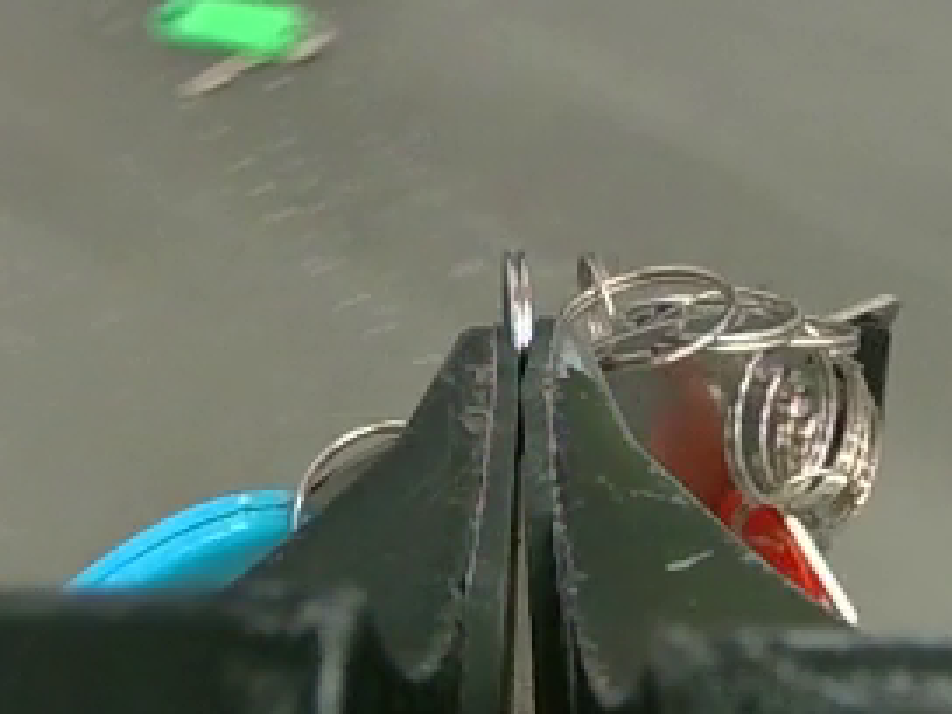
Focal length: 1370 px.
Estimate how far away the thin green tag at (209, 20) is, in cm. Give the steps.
Actual size ~ 5.4 cm
Edges: (152, 12), (308, 35)
Size in the image = sqrt((308 - 152)**2 + (35 - 12)**2) = 158 px
Depth = focal length * actual size / size in the image = 1370 * 5.4 / 158 = 46.8 cm
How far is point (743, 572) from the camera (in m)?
0.084
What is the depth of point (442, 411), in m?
0.115
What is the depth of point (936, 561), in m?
0.379
